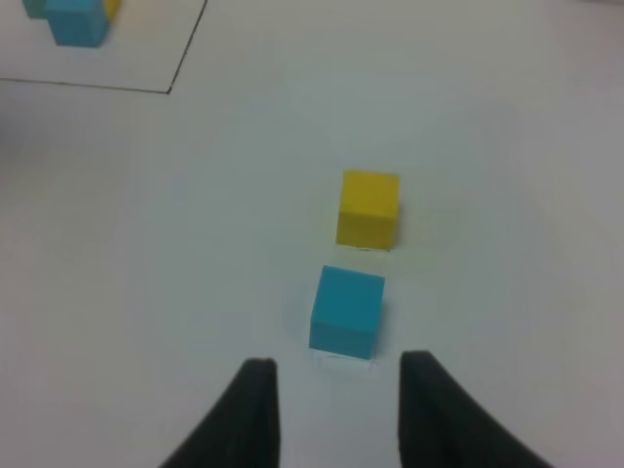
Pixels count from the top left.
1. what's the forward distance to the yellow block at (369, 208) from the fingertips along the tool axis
288 mm
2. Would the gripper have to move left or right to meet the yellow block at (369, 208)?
Right
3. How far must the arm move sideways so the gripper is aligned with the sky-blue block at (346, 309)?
Right 24 mm
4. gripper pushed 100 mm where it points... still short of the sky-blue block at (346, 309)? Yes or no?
Yes
